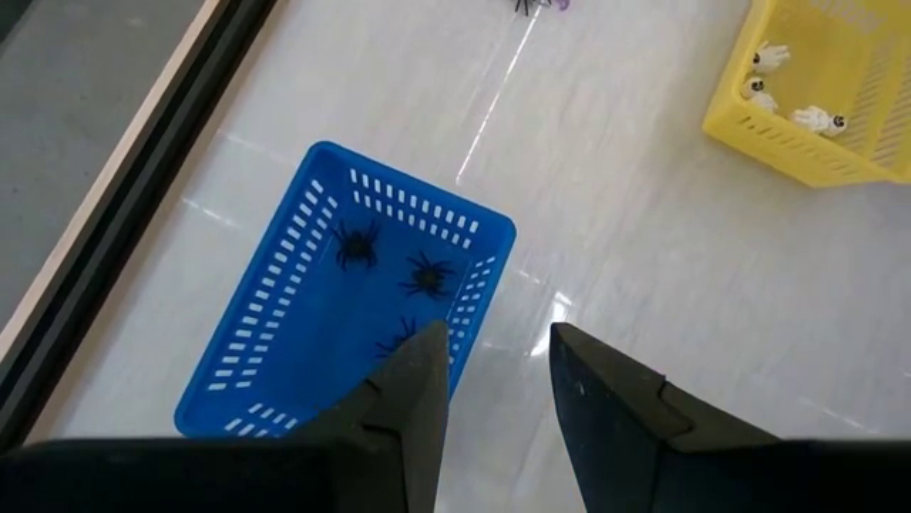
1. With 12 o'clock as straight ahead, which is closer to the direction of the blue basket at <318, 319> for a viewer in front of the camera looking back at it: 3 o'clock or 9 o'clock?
3 o'clock.
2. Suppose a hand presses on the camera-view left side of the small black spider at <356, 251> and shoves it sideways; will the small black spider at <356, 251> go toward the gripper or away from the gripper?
Toward the gripper.
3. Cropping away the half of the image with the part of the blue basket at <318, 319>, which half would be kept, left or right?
Right.
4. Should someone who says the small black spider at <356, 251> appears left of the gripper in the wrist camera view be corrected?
No.
